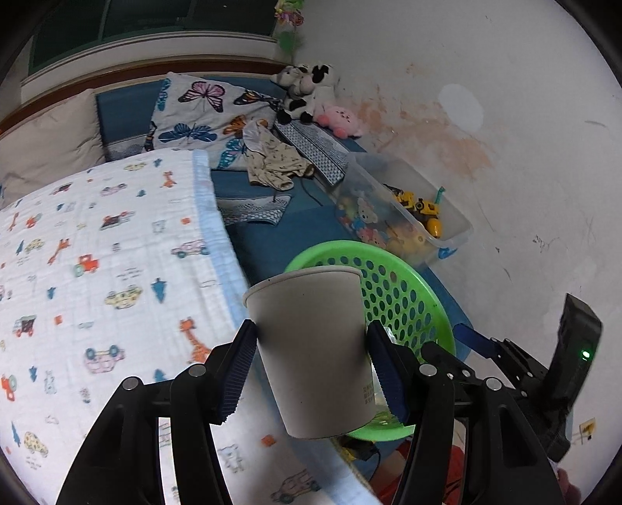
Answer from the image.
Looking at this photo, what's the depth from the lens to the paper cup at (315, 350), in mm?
~102 mm.
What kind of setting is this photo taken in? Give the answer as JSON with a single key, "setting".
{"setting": "a room in a home"}
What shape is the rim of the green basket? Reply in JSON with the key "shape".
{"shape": "round"}
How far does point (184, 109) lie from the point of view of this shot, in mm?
~751 mm.
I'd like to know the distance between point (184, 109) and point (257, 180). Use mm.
~481 mm.
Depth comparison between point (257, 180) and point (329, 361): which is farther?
Point (257, 180).
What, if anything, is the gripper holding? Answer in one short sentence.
The gripper is holding a plain white cup.
